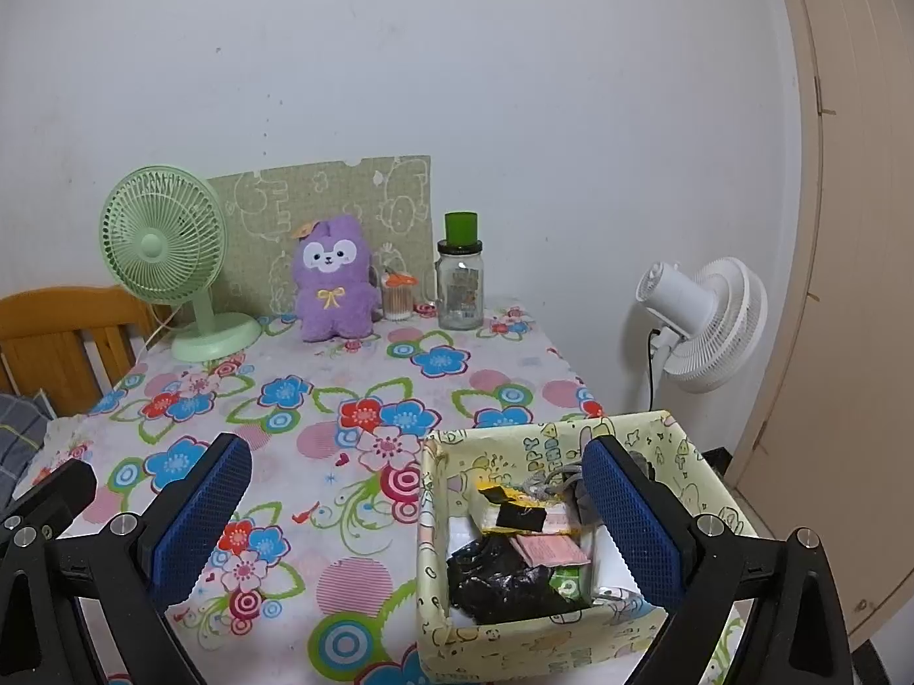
How wide is the purple plush animal toy @ 336,301, for grasping purposes? Measure in centimeters. Roughly is fine.

12

how far the purple plush animal toy @ 336,301 from the green cap @ 460,223
Measure in centimeters. Roughly is fine.

23

What's the distance to the green cap @ 460,223 from the camera position? Measure in centimeters. Roughly is fine.

60

Find the distance between the white floor fan @ 713,315 and the camera. Measure in centimeters. Roughly is fine.

62

